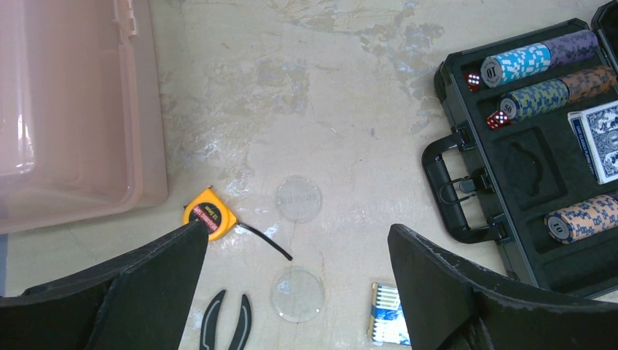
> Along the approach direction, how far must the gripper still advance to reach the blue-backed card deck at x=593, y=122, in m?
0.222
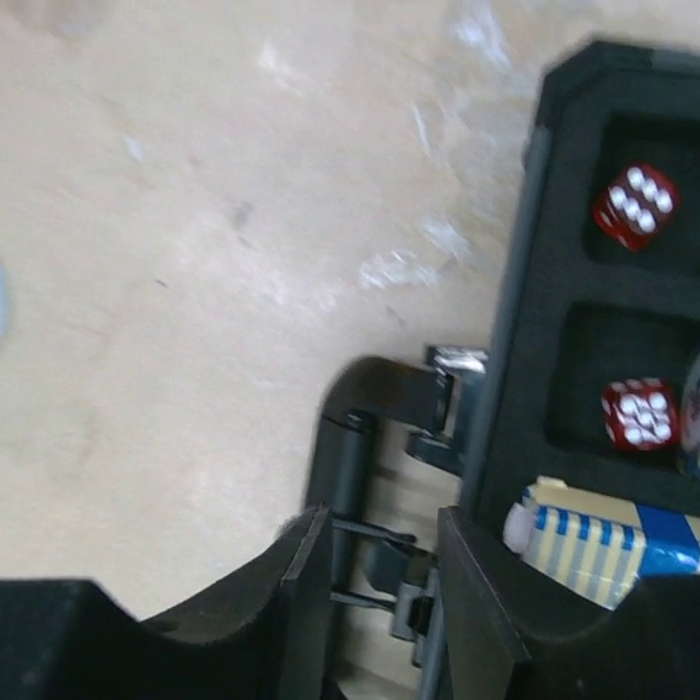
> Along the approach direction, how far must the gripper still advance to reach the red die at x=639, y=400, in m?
0.036
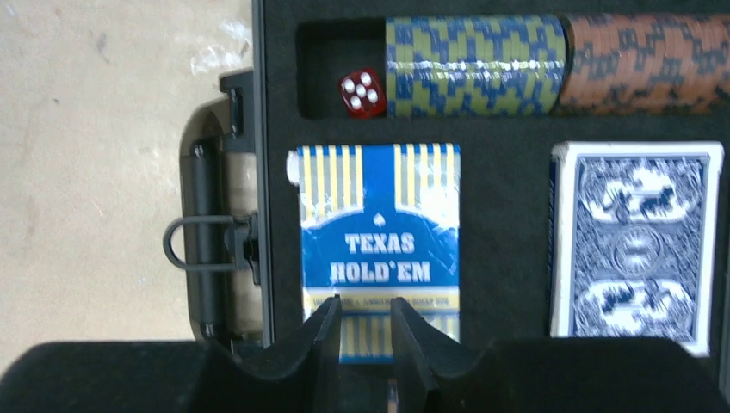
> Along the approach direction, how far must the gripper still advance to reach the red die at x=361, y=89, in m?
0.070
